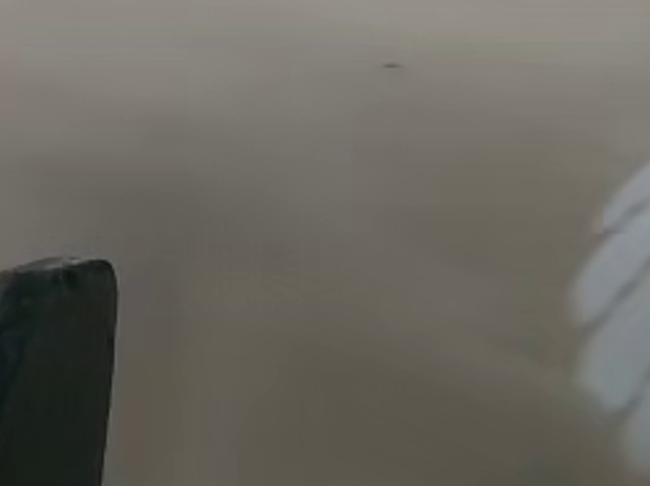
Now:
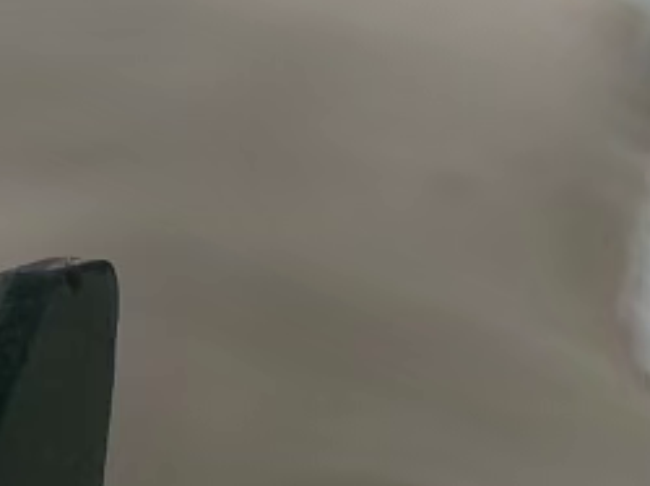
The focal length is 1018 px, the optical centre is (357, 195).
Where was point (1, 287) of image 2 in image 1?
on the gripper
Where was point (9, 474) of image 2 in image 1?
on the gripper
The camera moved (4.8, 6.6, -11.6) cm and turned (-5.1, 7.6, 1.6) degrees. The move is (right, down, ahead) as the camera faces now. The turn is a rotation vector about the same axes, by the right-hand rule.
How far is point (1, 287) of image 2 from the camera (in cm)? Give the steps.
Same point in image 1: it moves with the camera, so can't triangulate
Depth by eye: about 8.0 cm
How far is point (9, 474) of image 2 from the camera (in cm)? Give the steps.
Same point in image 1: it moves with the camera, so can't triangulate
Depth by eye: about 6.8 cm
